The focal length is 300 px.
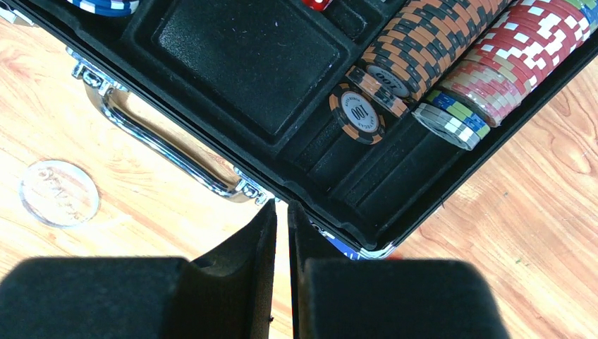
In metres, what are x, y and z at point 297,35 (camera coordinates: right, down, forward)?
(0.001, -0.077, 0.176)

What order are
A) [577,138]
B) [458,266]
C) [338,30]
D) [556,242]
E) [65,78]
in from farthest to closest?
[556,242] > [577,138] > [65,78] > [338,30] > [458,266]

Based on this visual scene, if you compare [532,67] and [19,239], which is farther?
[19,239]

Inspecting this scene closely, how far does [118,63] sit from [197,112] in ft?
0.140

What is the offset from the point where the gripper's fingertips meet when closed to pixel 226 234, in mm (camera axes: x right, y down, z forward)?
(-46, 30, 80)

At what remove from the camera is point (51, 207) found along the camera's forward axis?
8.39 inches

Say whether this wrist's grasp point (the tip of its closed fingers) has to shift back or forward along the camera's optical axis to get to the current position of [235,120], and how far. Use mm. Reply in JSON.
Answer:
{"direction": "forward", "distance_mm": 26}

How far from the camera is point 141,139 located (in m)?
0.193

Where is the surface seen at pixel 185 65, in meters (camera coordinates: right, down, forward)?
(-0.066, -0.061, 0.179)

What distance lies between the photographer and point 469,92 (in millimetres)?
156

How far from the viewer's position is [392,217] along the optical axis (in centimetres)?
20.1

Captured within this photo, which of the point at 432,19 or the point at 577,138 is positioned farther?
the point at 577,138

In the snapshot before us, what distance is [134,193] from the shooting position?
0.214 meters

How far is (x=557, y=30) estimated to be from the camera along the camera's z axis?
144mm

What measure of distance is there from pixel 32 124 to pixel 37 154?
20 millimetres

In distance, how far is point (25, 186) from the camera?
0.208 m

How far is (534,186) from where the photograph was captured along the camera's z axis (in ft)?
0.739

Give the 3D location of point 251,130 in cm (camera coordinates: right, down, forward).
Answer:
(-2.6, -2.2, 17.8)

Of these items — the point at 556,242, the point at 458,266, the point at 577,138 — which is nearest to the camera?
the point at 458,266

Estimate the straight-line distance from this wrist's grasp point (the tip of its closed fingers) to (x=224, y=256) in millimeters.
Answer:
71

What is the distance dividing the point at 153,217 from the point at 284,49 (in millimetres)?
150

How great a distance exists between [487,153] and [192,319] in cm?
18.7

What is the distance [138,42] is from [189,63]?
2.9cm

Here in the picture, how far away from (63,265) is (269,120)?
0.163 m

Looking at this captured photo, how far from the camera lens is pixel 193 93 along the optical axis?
0.547ft

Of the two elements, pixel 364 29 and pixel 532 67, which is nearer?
pixel 532 67

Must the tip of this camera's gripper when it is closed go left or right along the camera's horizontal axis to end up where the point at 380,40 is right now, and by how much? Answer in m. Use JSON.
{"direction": "right", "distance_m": 0.049}
